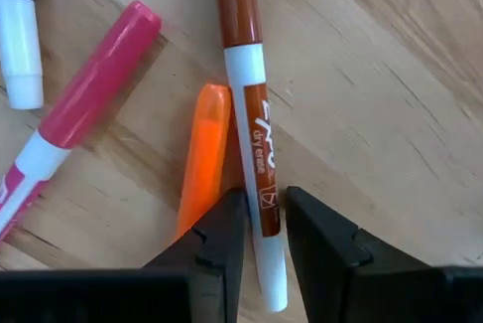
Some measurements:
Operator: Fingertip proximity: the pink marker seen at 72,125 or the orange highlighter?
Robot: the orange highlighter
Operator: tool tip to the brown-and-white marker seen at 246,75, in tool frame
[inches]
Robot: 0.3 inches left, 1.7 inches up, 0.2 inches back
